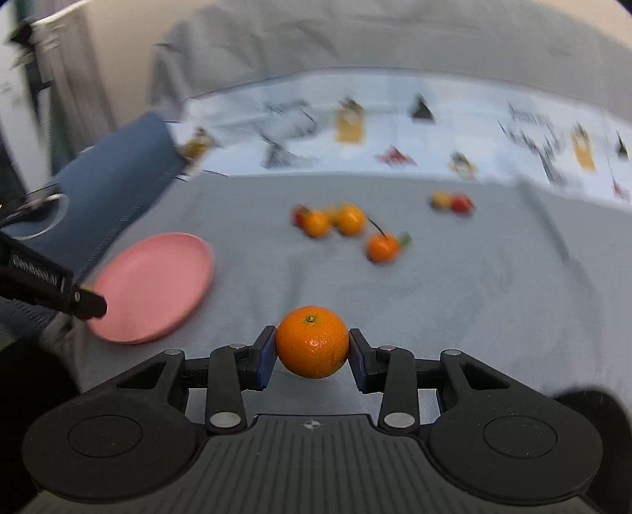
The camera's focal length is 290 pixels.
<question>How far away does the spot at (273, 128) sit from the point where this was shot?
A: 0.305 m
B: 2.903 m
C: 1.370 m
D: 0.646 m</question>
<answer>D</answer>
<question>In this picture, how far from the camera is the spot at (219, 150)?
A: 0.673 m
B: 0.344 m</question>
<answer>A</answer>
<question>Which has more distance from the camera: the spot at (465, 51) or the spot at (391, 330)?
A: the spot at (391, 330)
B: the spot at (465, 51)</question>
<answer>B</answer>
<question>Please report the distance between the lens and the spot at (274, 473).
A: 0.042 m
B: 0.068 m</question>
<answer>A</answer>
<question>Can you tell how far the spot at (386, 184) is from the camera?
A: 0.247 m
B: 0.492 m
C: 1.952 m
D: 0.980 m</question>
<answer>B</answer>
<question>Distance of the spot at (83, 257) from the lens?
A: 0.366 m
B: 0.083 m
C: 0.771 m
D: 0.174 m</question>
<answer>A</answer>
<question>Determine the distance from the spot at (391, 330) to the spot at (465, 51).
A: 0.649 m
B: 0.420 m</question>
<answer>A</answer>
